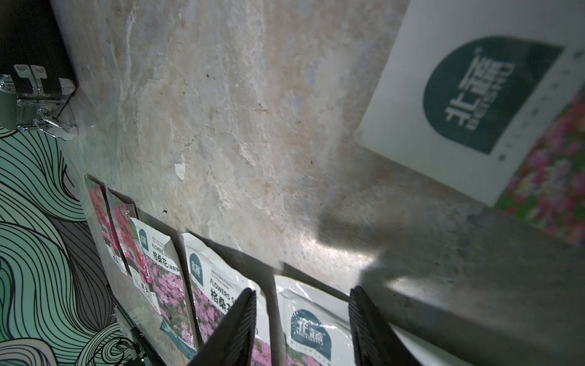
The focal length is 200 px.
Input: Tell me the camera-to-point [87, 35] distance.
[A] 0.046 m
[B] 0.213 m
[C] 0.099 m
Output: [B] 0.213 m
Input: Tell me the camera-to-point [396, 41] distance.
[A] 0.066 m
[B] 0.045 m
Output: [A] 0.066 m
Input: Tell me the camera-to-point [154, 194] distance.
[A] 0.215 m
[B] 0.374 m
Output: [A] 0.215 m
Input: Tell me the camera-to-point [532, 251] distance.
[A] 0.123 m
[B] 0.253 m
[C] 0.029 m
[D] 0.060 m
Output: [D] 0.060 m
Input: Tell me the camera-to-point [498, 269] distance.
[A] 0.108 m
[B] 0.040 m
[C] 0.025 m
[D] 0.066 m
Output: [D] 0.066 m
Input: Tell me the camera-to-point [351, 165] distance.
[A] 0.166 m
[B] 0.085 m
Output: [B] 0.085 m
